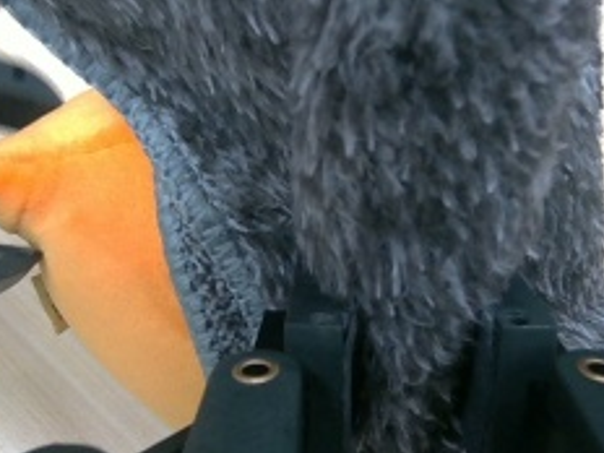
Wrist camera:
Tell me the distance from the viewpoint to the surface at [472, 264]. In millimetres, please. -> 76 millimetres
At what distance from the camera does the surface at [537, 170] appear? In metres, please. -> 0.073 metres
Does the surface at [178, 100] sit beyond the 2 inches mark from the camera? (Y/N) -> Y
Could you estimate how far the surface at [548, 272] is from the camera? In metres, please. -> 0.091 metres
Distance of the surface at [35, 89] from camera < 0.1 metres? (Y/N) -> N
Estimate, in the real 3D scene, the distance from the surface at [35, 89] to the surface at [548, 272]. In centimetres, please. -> 13.7 centimetres
